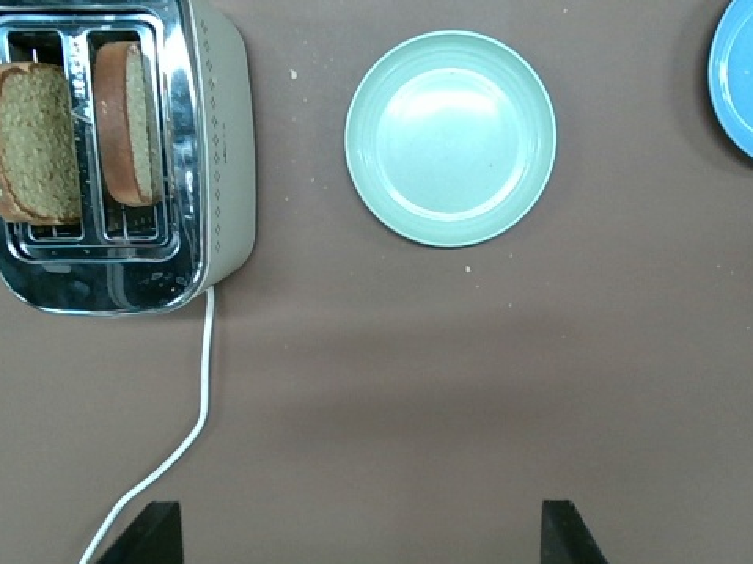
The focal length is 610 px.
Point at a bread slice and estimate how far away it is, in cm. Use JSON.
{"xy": [18, 120], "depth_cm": 38.2}
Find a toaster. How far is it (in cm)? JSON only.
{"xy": [54, 0], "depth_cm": 39.1}
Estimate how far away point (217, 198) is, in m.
0.46
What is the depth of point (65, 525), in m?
0.66
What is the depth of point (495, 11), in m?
0.57
